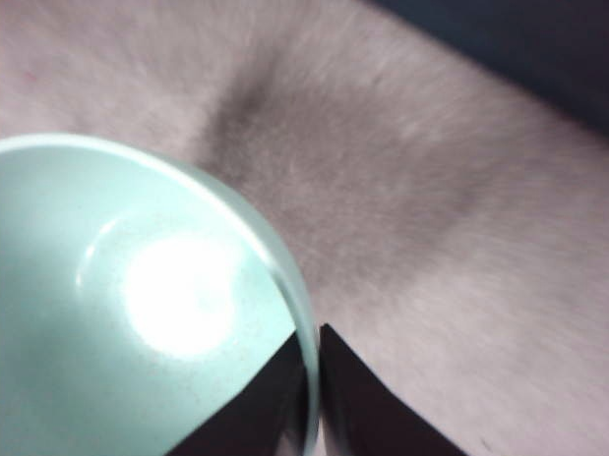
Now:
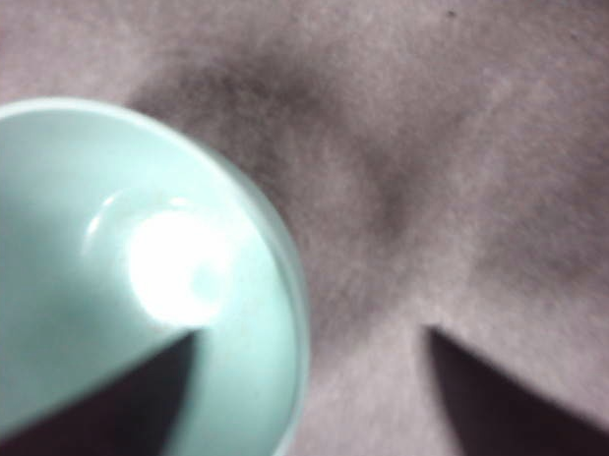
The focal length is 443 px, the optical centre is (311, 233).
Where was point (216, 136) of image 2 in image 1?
[207, 150]
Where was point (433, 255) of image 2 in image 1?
[365, 242]
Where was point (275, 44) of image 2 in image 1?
[255, 86]
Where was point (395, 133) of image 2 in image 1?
[340, 154]
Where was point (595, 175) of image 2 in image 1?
[472, 189]
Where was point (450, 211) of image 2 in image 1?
[377, 211]
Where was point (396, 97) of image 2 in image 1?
[342, 129]
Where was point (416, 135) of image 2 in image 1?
[355, 156]
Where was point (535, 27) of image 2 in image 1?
[434, 88]
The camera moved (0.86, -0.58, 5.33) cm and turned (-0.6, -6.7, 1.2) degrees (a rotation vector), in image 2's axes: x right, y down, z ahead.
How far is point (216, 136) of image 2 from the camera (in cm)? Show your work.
Same point in image 1: (207, 150)
Lens distortion: small
Without the rotation = (207, 150) rotated by (0.6, 6.7, -1.2) degrees = (259, 149)
Disparity in x = 259 - 216 = 43 px
Pixels from centre = 259 - 311 = -52 px
Depth = (focal length × move right - pixels from centre × move ahead) / disparity = (443 × 0.86 - (-52) × 5.33) / 43 = (380.98 - (-277.16)) / 43 = 658.14 / 43 = 15.3 cm
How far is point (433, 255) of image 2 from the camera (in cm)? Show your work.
Same point in image 1: (365, 242)
Lens distortion: small
Without the rotation = (365, 242) rotated by (0.6, 6.7, -1.2) degrees = (419, 236)
Disparity in y = 236 - 255 = -19 px
Pixels from centre = 236 - 233 = 3 px
Depth = (focal length × move down - pixels from centre × move ahead) / disparity = (443 × (-0.58) - 3 × 5.33) / (-19) = (-256.94 - 15.99) / (-19) = -272.93 / (-19) = 14.4 cm
